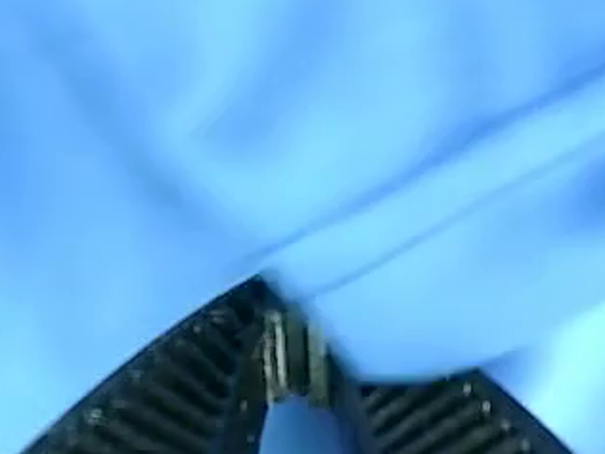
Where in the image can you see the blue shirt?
[458,68]

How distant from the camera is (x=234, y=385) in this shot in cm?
10.6

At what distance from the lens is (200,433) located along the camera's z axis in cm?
9.8

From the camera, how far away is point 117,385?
10.5 centimetres

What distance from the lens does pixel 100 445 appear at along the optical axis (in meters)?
0.10

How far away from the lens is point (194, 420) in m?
0.10

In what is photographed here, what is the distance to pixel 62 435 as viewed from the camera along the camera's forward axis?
0.313 ft

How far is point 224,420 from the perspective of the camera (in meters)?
0.10
